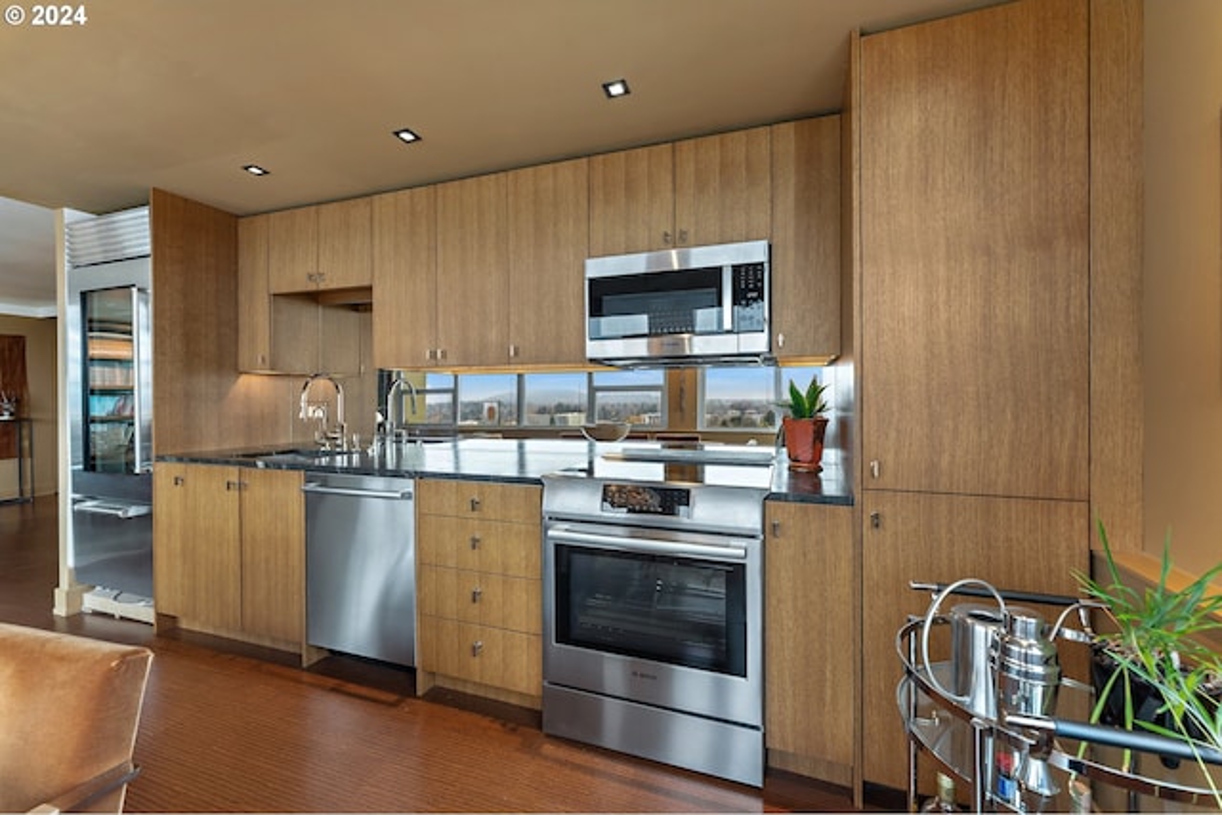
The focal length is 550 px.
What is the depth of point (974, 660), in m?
0.988
